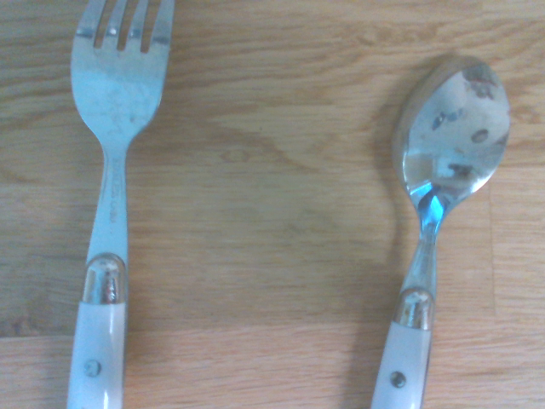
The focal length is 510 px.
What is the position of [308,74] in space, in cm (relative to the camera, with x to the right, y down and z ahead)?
(1.2, -4.2, 17.5)

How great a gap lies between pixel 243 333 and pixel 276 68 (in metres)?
0.09

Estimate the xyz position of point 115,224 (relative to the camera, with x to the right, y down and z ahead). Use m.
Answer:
(-0.048, 0.008, 0.157)

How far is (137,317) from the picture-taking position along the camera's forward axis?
169 mm

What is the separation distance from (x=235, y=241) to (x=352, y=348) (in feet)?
0.17

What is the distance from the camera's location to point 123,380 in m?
0.16

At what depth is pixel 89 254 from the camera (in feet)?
0.51

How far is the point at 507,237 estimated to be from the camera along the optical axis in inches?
6.92

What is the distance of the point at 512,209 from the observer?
17.6cm

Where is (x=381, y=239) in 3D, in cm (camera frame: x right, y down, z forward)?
(3.6, 1.4, 17.4)

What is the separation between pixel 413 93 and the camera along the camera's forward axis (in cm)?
17.3

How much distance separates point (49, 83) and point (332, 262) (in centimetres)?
11.1

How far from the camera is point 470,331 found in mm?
174

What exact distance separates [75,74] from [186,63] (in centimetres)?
3.6

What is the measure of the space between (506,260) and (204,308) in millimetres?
102

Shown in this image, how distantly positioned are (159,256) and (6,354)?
0.186 ft

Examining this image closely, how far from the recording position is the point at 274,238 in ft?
0.57

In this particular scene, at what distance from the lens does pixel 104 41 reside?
6.20 inches
